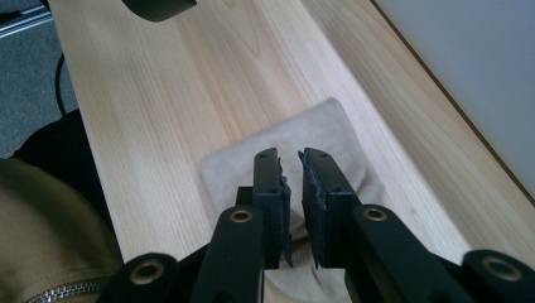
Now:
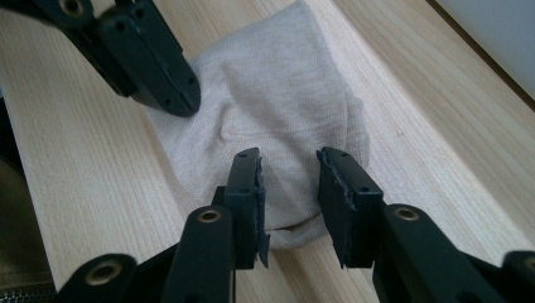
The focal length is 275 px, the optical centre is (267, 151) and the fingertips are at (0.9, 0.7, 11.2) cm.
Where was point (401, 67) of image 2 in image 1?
[417, 151]
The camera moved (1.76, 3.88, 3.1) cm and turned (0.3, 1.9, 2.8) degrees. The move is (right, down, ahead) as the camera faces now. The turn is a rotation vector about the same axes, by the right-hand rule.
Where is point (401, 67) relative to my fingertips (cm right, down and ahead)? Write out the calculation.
In image 1: (417, 151)
Lens distortion: small
Without the rotation = (417, 151) rotated by (-0.3, -1.9, -2.8) degrees = (405, 145)
Parallax in y = 145 - 67 = 78 px
Pixels from centre = 145 - 151 = -6 px
Depth = (focal length * move down - pixels from centre * move ahead) / parallax = (275 * 3.88 - (-6) * 3.1) / 78 = (1067 - (-18.6)) / 78 = 1085.6 / 78 = 13.9 cm
Right of the camera = (x - centre x) * depth / focal length = (401 - 267) * 13.9 / 275 = 6.8 cm
Down from the camera = (y - centre y) * depth / focal length = (67 - 151) * 13.9 / 275 = -4.2 cm
From the fingertips = (right, down, depth) - fingertips = (6.8, -4.2, 13.9) - (0.9, 0.7, 11.2) = (5.9, -4.9, 2.7) cm
Between the fingers? no
